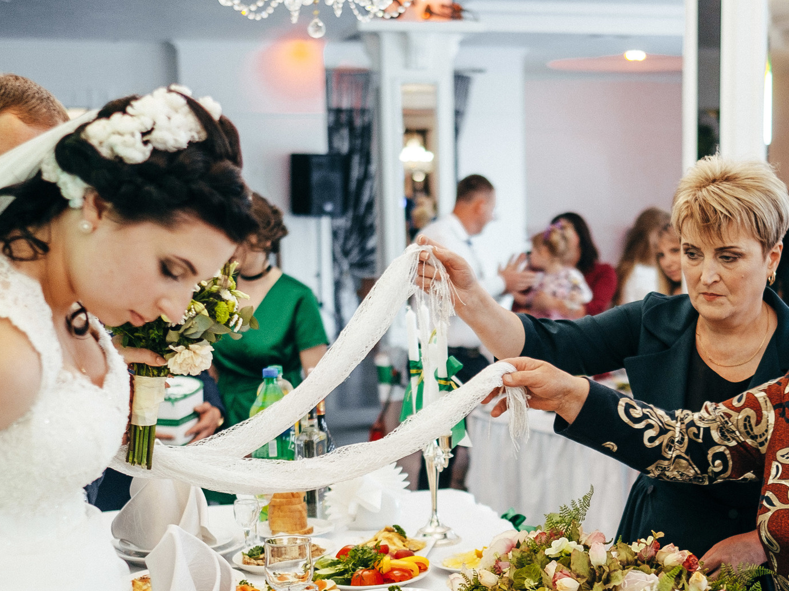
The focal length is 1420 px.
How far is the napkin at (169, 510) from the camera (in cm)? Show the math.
Edge pixels: (113, 537), (214, 537)
Real span ≈ 21.1 cm
Apparent span = 214 - 113 = 101 px
Distance = focal length · real span / apparent span = 1420 · 21.1 / 101 = 296.7 cm
